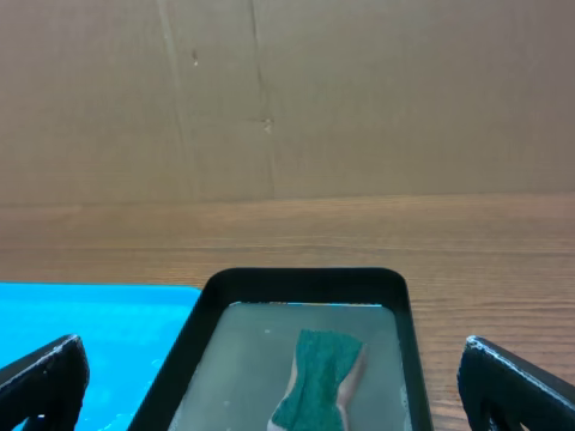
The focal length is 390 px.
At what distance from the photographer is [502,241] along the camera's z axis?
47.1cm

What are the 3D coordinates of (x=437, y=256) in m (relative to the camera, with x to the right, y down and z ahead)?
(0.173, 0.048, 0.456)

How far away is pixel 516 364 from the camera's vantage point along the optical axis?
7.7 cm

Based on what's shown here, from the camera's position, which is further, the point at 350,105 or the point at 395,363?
the point at 350,105

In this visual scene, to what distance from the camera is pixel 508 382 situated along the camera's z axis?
0.255 feet

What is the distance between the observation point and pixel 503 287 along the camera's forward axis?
39.4 cm

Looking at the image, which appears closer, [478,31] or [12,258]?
[478,31]

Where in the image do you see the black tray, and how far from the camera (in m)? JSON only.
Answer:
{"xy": [303, 281], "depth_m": 0.389}

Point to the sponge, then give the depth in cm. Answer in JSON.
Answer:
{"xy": [318, 377], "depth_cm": 28.2}

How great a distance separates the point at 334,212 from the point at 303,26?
0.876 feet

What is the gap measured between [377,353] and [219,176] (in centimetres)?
42.3

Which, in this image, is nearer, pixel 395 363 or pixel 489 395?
pixel 489 395

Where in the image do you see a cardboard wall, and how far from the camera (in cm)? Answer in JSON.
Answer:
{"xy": [274, 97], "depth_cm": 58.7}

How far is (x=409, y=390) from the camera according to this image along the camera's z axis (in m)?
0.287

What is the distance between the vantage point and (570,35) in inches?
19.37

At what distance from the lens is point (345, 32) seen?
0.532 m

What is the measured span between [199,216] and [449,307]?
0.400 m

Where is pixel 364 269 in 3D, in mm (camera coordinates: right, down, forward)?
(73, 52, 375)

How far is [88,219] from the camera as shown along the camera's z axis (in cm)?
66.0

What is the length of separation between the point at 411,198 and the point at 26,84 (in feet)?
2.208
